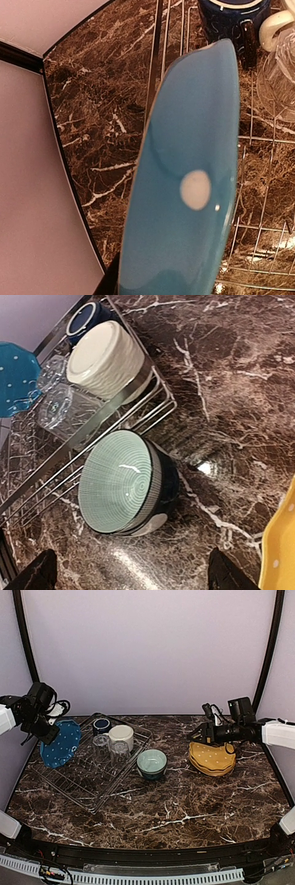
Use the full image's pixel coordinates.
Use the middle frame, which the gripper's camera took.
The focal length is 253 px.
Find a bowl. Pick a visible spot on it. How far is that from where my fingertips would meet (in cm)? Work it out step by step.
Where the fingertips would meet: pixel (132, 565), depth ≈ 9.4 cm
Bowl: pixel (124, 485), depth ≈ 29.6 cm
Forward = object depth - fingertip depth = 29.6 - 9.4 = 20.2 cm
Right of the fingertips ≈ -0.9 cm
Down from the fingertips ≈ 0.5 cm
Straight-line distance = √(forward² + right² + down²) = √(20.2² + (-0.9)² + 0.5²) = 20.2 cm
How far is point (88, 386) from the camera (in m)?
0.314
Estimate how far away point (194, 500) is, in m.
0.273
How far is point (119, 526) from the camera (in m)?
0.229
